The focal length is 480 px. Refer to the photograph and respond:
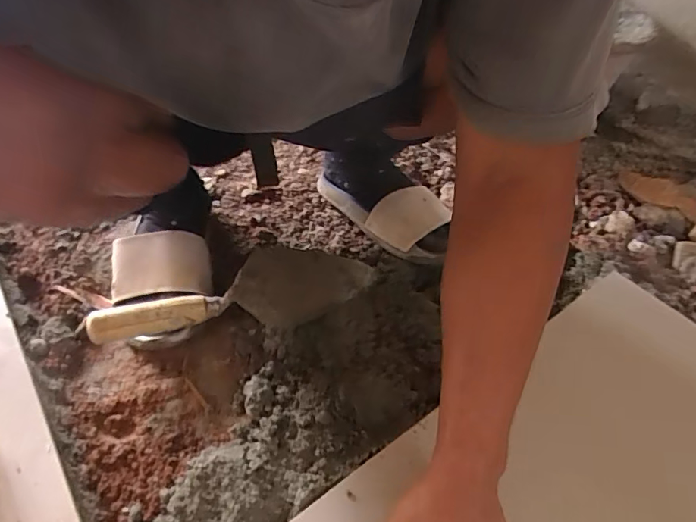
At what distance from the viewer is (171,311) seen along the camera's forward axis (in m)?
0.483

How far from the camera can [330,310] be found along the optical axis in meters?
0.524

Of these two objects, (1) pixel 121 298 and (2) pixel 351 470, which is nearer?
(2) pixel 351 470

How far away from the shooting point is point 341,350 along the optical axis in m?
0.506

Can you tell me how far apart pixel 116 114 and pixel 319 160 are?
1.661 ft

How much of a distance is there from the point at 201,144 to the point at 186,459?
308 millimetres

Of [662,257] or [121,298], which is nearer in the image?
[121,298]

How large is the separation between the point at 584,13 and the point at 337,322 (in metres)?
0.364

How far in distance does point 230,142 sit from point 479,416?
14.75 inches

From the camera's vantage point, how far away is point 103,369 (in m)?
0.505

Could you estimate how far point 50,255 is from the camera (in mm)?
593

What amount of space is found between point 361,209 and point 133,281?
0.972 feet

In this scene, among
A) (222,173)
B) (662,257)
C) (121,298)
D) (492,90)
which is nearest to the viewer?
(492,90)

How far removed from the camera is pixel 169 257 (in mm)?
535

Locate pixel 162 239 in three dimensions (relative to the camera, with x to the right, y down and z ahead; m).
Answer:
(-0.210, -0.025, 0.539)

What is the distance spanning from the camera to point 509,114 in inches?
10.61

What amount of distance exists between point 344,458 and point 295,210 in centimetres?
36.6

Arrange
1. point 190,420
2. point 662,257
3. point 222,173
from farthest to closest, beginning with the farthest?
point 222,173 → point 662,257 → point 190,420

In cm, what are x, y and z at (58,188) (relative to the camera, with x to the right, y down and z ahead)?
(-16.2, -4.1, 26.6)

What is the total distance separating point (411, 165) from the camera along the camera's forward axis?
0.768 m

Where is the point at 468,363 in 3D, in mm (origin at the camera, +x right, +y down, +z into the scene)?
(80, 68, 314)

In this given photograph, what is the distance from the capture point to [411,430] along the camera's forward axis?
0.437 metres

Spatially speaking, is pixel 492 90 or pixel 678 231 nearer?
pixel 492 90
